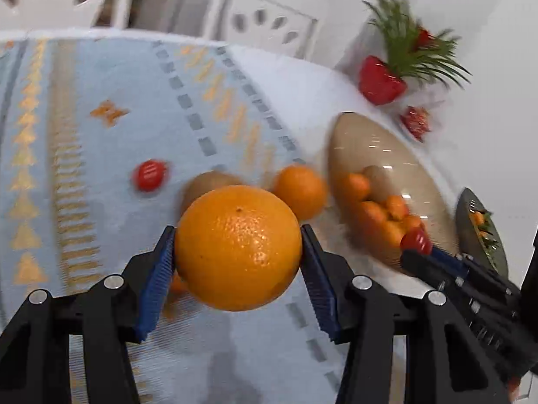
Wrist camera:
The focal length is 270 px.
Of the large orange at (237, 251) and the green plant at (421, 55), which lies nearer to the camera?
the large orange

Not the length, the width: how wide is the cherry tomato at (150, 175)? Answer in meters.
My estimate is 0.027m.

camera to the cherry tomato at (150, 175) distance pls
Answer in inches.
I'd say 8.7in.

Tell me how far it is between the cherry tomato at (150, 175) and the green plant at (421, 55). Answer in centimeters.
approx 73.4cm

